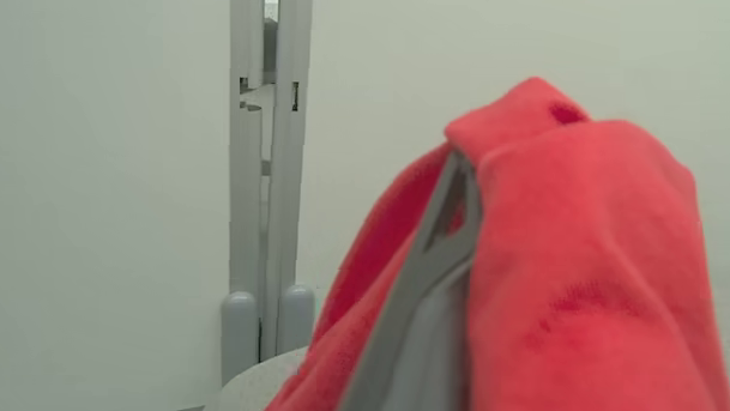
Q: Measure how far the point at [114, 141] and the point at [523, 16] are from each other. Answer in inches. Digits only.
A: 19.4
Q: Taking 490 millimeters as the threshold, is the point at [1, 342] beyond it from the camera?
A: Yes.
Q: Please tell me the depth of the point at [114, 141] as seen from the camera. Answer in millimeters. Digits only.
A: 673
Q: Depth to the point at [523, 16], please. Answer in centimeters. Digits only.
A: 70.3
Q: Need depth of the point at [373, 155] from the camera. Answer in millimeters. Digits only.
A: 744
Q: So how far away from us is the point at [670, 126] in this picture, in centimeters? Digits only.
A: 82.4
